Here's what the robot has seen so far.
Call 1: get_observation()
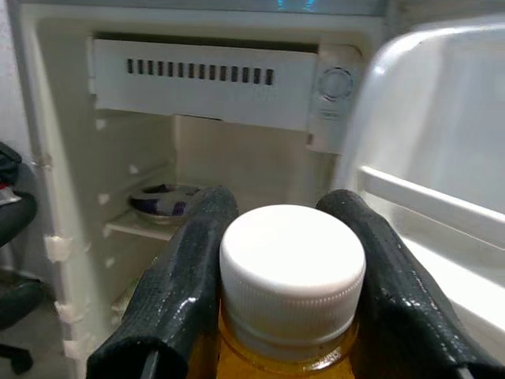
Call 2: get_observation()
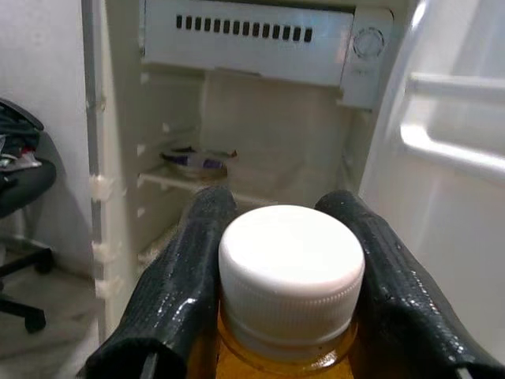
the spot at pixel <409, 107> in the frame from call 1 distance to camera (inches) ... 8.2
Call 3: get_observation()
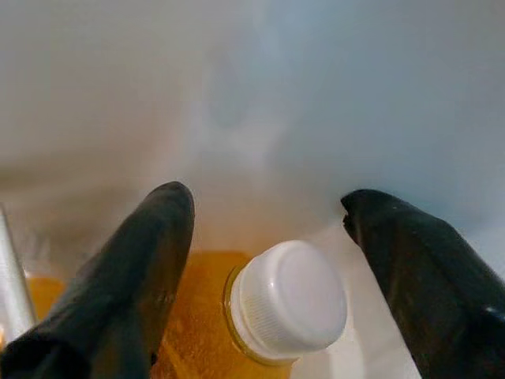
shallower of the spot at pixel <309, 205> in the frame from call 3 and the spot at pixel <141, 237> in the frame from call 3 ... spot at pixel <141, 237> in the frame from call 3
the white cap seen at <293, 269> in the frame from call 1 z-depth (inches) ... 2.3
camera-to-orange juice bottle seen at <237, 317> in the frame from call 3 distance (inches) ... 3.3
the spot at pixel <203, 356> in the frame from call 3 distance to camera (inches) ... 3.4
